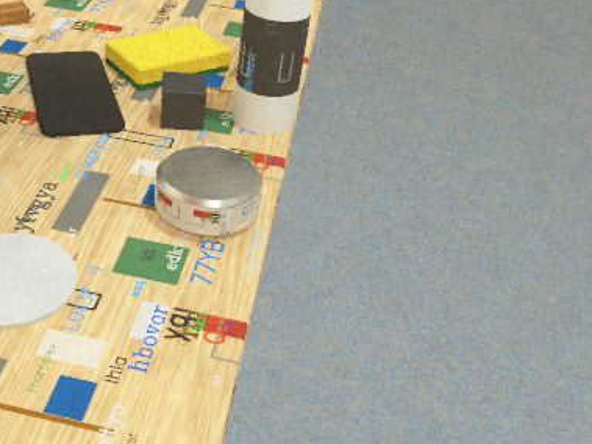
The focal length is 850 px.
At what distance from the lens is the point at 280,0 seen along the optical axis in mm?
716

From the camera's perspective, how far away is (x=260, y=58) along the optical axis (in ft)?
2.463

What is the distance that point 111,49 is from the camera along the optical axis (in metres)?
0.847

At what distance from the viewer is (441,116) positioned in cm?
237.7

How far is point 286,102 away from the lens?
783mm

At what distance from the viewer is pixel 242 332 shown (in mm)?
580

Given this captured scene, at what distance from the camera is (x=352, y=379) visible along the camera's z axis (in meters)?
1.531

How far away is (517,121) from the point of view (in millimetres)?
2417

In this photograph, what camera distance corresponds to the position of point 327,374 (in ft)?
5.020
